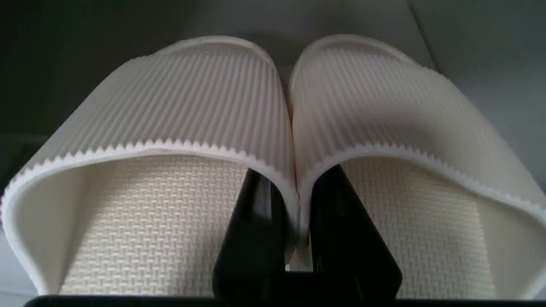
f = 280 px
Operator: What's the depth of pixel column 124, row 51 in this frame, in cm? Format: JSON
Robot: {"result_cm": 27.3}
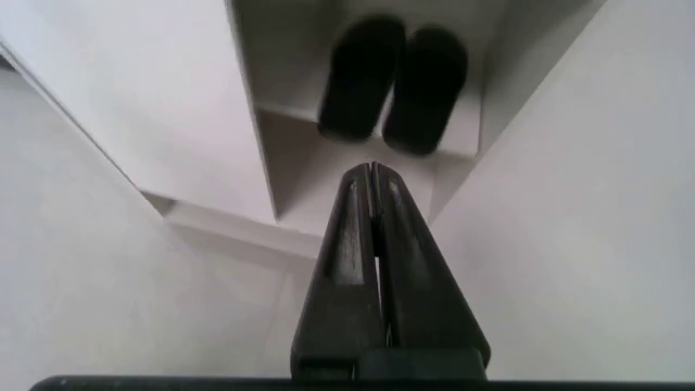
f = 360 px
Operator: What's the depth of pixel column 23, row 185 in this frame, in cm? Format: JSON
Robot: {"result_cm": 76.7}
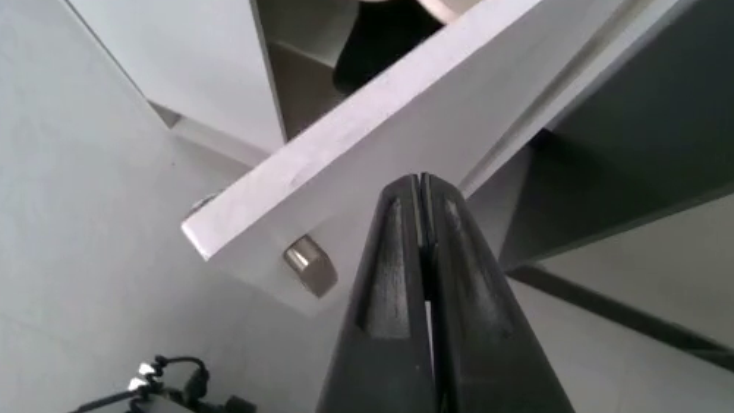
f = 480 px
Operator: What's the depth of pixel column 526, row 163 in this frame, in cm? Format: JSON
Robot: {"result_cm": 104.1}
